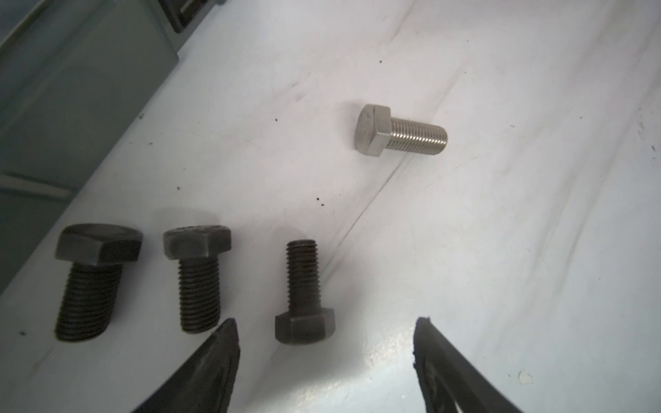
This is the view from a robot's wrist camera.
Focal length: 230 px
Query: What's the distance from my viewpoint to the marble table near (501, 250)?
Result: About 14.4 centimetres from the camera.
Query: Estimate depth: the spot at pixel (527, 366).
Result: Estimated at 13.7 centimetres.
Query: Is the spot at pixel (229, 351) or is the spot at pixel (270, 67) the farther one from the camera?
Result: The spot at pixel (270, 67), I'd say.
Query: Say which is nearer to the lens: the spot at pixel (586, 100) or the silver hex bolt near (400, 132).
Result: That would be the silver hex bolt near (400, 132).
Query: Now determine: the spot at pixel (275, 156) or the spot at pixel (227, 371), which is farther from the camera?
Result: It would be the spot at pixel (275, 156).
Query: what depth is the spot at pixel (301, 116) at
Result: Its depth is about 13.0 centimetres.
